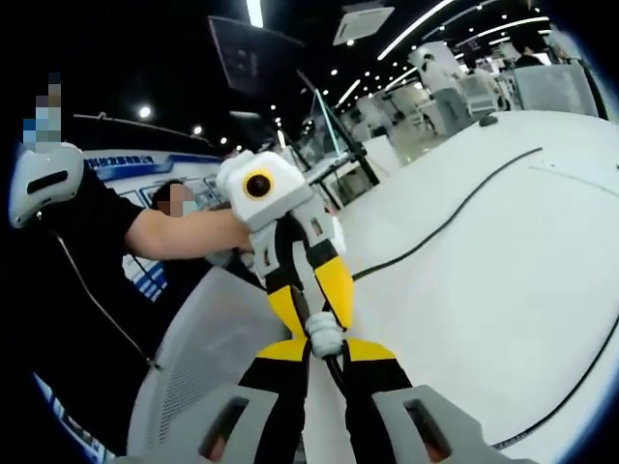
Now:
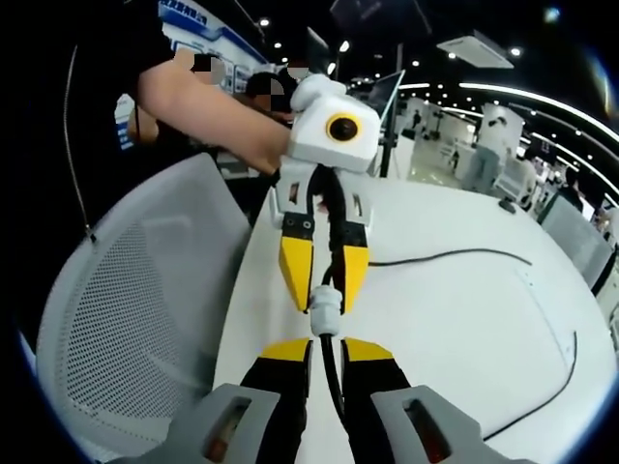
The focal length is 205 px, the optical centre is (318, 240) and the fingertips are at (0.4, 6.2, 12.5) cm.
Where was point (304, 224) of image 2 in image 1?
[282, 275]
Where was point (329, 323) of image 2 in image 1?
[323, 346]
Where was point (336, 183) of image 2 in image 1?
[295, 222]
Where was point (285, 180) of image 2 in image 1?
[258, 251]
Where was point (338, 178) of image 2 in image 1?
[295, 217]
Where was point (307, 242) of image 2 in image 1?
[285, 287]
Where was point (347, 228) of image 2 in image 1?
[314, 252]
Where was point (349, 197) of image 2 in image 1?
[308, 226]
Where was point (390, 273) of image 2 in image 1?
[419, 258]
